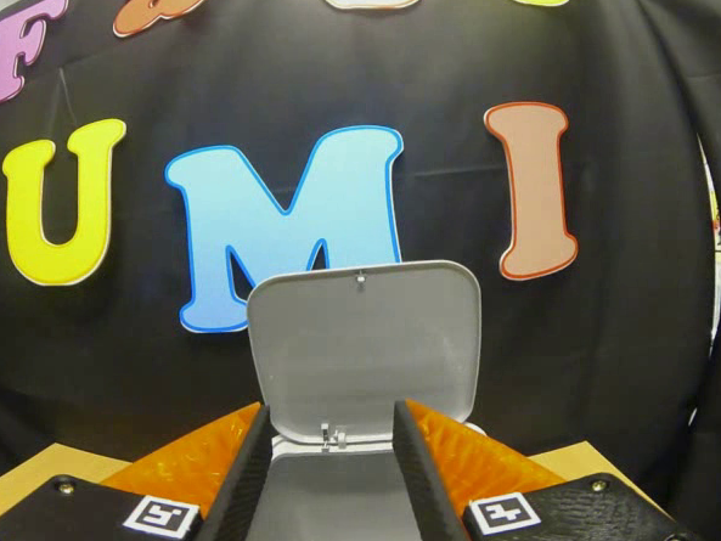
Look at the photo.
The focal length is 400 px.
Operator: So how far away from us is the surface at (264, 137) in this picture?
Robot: Depth: 51.6 cm.
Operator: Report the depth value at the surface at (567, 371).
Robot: 59.4 cm or so.
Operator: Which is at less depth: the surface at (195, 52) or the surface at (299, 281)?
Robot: The surface at (299, 281).
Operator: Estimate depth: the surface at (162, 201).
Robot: Maybe 52.1 cm.
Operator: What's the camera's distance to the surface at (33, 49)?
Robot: The camera is 46.3 cm from the surface at (33, 49).
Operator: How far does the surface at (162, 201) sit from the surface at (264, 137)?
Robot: I'd say 18.9 cm.
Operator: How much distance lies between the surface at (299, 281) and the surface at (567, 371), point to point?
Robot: Somewhere around 54.0 cm.
